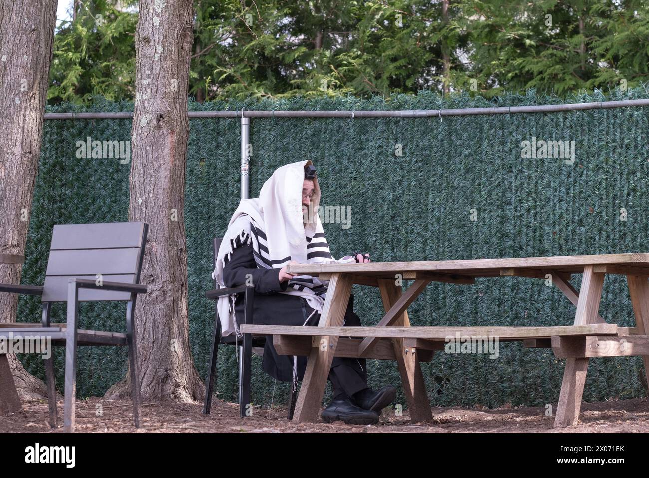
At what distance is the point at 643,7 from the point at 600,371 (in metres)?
8.43

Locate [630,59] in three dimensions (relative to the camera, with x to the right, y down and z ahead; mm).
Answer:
(3448, -2015, 17500)

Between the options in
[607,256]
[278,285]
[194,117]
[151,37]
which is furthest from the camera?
[194,117]

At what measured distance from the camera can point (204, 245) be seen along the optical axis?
11547 mm

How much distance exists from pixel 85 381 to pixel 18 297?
0.88 meters

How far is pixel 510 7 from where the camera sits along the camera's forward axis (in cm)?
1858

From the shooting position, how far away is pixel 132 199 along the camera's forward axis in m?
9.83

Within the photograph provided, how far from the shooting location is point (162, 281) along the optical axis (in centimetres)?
954

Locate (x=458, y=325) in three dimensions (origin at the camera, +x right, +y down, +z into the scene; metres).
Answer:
(0.94, 0.60, 10.84)

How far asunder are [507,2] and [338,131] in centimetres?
793

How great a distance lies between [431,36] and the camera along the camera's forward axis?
66.0 ft

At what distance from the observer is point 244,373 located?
8.05 meters

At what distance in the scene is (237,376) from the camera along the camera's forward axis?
11.4 meters

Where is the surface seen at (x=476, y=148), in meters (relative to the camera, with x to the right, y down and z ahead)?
(1.06, -0.63, 10.85)

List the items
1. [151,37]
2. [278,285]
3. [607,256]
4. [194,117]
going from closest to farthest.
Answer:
1. [607,256]
2. [278,285]
3. [151,37]
4. [194,117]

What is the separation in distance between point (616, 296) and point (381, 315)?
1735 mm

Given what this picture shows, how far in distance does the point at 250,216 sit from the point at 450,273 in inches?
54.6

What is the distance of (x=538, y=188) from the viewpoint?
10609 millimetres

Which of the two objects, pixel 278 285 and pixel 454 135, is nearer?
pixel 278 285

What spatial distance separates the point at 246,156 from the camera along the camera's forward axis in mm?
11500

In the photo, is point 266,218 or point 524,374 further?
point 524,374

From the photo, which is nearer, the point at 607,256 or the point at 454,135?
the point at 607,256

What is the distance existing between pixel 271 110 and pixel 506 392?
108 inches
